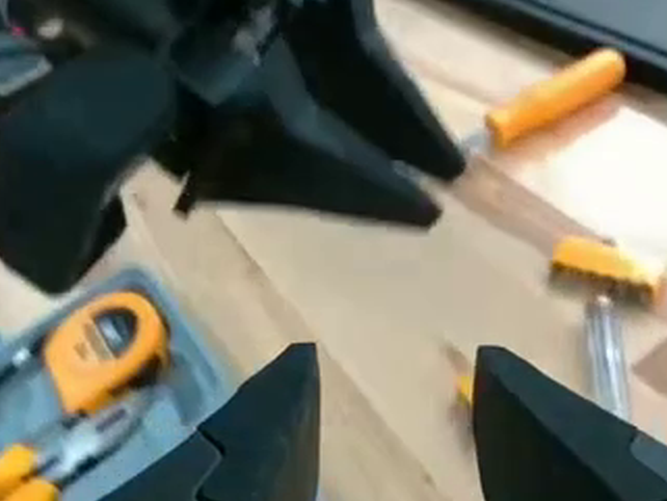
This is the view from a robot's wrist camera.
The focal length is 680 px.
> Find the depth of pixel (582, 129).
38.5 centimeters.
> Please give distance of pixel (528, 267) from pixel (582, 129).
10.8 centimeters.
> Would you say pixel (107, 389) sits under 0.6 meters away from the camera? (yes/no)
Yes.
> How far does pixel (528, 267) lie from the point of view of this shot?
32.7 centimeters.
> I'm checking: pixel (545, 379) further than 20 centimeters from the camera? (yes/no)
No.
